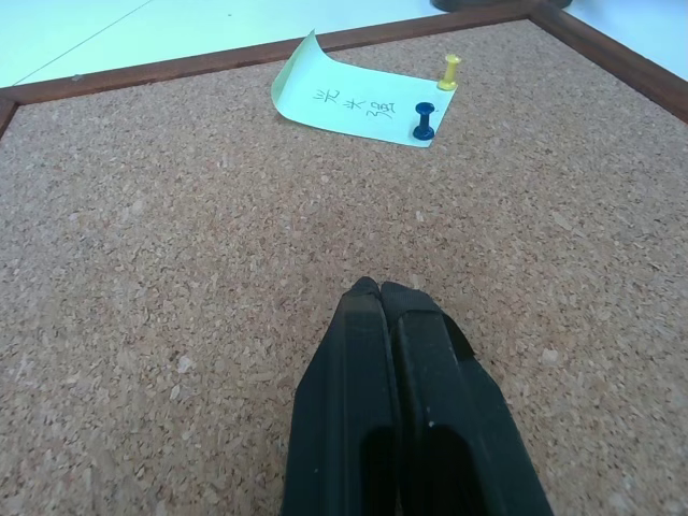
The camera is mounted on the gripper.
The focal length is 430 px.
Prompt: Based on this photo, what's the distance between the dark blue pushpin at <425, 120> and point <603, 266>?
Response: Roughly 7.9 centimetres.

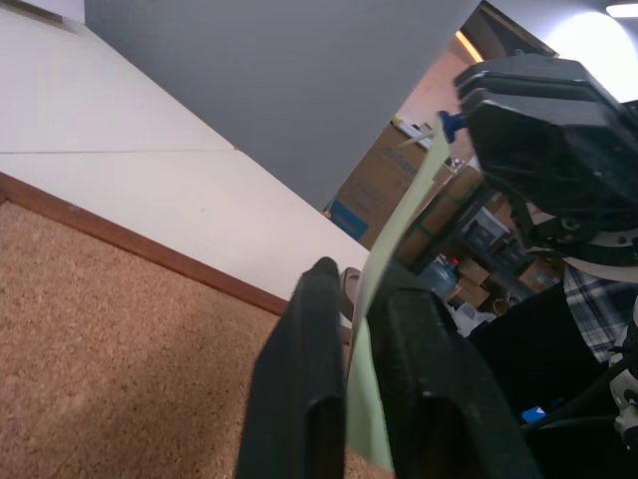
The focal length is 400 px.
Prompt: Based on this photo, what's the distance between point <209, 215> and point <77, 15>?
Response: Roughly 42.9 centimetres.

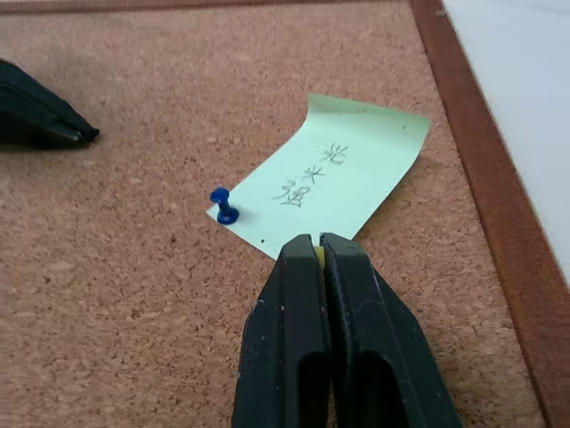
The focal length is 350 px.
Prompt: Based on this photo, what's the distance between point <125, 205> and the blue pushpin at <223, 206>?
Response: Roughly 4.2 centimetres.

